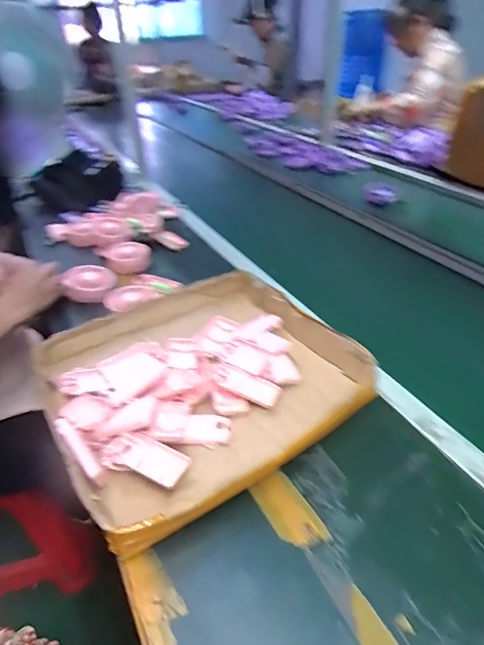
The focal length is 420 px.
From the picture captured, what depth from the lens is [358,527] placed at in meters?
0.47

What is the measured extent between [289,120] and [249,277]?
6.833ft

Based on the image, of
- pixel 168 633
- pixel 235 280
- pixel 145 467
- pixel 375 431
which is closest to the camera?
pixel 168 633

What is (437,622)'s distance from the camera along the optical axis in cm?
39.4

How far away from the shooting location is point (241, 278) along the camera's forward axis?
785mm

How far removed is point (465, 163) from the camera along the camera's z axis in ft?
4.66

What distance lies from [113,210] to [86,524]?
0.86 m

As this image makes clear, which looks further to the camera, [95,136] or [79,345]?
[95,136]

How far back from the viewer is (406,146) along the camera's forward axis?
68.68 inches

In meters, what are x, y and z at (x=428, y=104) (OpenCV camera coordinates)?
(0.836, -0.980, 1.882)

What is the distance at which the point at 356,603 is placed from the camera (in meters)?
0.40

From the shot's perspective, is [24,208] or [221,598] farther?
[24,208]

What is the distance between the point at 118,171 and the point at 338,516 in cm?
125.9

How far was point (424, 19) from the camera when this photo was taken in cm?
201.1

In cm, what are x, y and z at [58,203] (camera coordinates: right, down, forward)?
(-58.4, -37.9, 131.8)

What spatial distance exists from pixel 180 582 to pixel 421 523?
266mm

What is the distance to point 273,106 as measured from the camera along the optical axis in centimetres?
263.0

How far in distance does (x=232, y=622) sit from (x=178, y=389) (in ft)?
0.94

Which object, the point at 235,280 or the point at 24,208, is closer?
the point at 235,280

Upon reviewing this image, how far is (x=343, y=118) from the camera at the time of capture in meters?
2.10

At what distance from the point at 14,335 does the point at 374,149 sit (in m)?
1.61

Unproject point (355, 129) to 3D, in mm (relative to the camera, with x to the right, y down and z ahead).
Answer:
(548, -937, 2029)

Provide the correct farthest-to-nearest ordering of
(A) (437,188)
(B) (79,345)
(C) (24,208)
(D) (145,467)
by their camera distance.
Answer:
(C) (24,208) → (A) (437,188) → (B) (79,345) → (D) (145,467)
